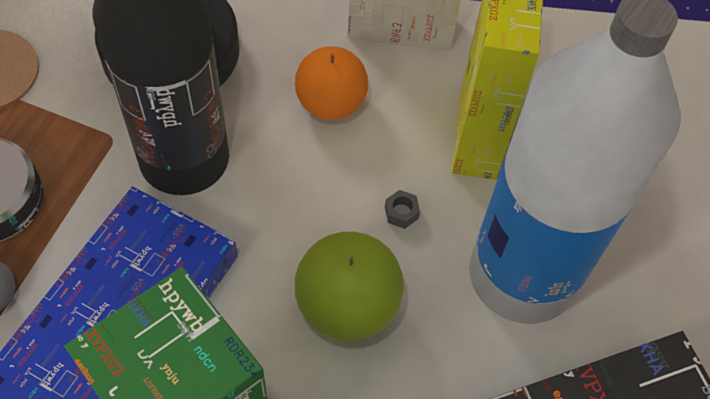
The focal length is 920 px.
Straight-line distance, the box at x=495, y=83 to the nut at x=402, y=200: 0.140m.
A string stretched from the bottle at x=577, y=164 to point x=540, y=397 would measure 0.194m.
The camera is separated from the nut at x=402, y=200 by 0.754m.
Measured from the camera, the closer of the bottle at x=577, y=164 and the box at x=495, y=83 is the bottle.
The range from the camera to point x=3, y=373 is 0.647m.
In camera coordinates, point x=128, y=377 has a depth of 0.464m.
